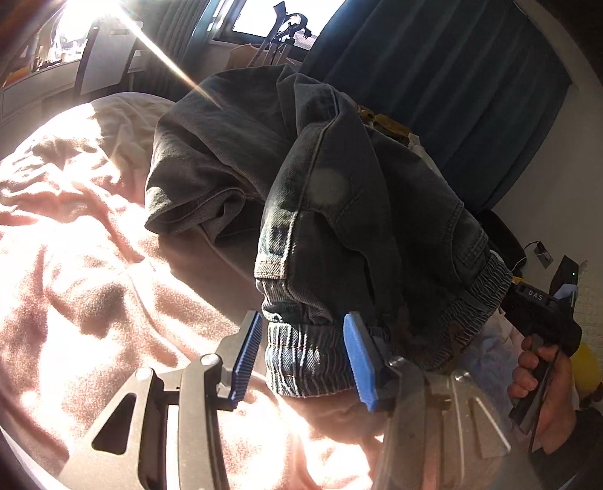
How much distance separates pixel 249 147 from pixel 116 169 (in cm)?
17.9

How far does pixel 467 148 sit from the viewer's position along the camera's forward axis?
111.7cm

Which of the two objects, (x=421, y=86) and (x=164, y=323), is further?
(x=421, y=86)

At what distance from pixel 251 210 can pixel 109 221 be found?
0.144 m

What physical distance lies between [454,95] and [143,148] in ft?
5.163

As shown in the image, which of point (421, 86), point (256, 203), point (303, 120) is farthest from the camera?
point (421, 86)

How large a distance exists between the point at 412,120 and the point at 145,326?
1519mm

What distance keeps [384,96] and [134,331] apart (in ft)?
4.805

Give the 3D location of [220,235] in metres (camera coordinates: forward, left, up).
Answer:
(0.207, 0.075, 0.021)

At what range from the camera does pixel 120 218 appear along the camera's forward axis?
0.167m

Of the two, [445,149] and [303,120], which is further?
[445,149]

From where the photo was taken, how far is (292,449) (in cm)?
11.5

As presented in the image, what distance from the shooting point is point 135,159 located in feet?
0.717

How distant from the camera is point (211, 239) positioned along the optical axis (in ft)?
0.637

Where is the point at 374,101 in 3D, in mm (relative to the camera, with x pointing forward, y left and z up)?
(1067, -424, 897)

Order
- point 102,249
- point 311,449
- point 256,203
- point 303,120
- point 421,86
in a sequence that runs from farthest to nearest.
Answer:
point 421,86
point 256,203
point 303,120
point 102,249
point 311,449

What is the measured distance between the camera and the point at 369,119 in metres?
0.893

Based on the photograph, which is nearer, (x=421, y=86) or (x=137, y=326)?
(x=137, y=326)

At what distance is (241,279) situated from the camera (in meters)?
0.192

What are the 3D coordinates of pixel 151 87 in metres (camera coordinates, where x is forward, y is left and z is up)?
(0.930, 0.949, 1.074)

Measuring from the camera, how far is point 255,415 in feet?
0.417

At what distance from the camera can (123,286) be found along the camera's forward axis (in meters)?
0.134

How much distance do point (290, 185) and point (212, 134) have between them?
91 millimetres
